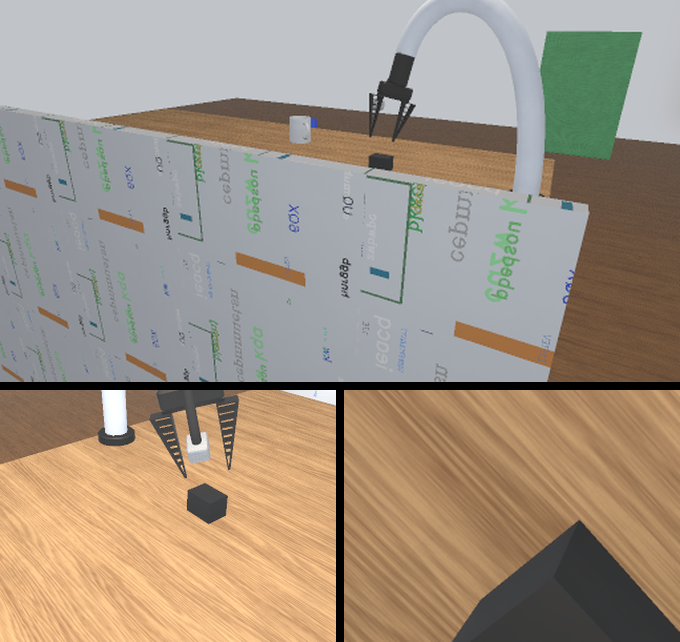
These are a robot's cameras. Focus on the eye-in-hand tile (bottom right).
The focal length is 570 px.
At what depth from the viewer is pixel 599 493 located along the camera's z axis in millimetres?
155

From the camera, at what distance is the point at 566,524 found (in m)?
0.160

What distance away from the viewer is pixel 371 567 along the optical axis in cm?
18.1

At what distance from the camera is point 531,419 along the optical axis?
6.06 inches

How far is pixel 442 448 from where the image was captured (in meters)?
0.163

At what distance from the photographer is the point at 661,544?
0.509 ft
